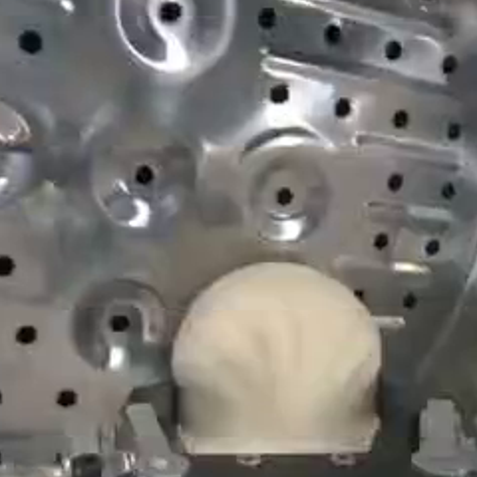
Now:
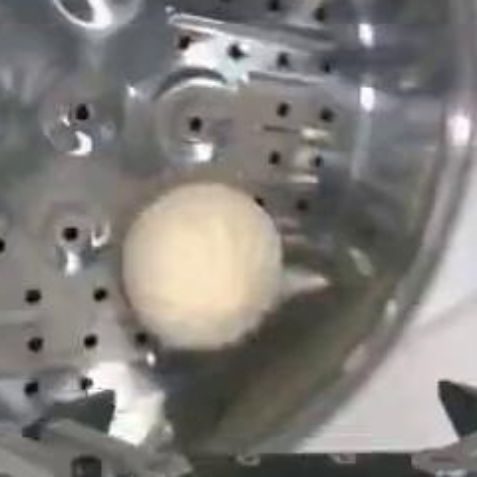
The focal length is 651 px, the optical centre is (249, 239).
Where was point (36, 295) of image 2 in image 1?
[71, 397]
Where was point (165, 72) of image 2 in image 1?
[253, 129]
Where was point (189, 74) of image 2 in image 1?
[283, 133]
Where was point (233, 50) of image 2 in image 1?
[339, 106]
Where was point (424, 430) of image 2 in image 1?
out of view
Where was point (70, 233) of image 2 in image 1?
[118, 323]
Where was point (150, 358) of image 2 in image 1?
hidden
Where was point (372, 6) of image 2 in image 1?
out of view
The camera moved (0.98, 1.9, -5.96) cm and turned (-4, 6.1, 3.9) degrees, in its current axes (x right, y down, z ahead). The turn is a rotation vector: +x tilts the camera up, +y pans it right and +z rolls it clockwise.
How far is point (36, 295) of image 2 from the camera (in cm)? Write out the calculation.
Match in image 1: (71, 397)
Lens distortion: small
Without the rotation = (71, 397) rotated by (4, -6.1, -3.9) degrees = (7, 368)
Disparity in y = 368 - 295 = 73 px
Pixels from centre = 368 - 239 = 129 px
Depth = (focal length × move down - pixels from centre × move ahead) / disparity = (651 × 1.9 - 129 × (-5.96)) / 73 = (1236.9 - (-768.84)) / 73 = 2005.74 / 73 = 27.5 cm
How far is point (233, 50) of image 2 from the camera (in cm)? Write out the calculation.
Match in image 1: (339, 106)
Lens distortion: small
Without the rotation = (339, 106) rotated by (4, -6.1, -3.9) degrees = (259, 56)
Disparity in x = 259 - 233 = 26 px
Pixels from centre = 259 - 249 = 10 px
Depth = (focal length × move right - pixels from centre × move ahead) / disparity = (651 × 0.98 - 10 × (-5.96)) / 26 = (637.98 - (-59.6)) / 26 = 697.58 / 26 = 26.8 cm
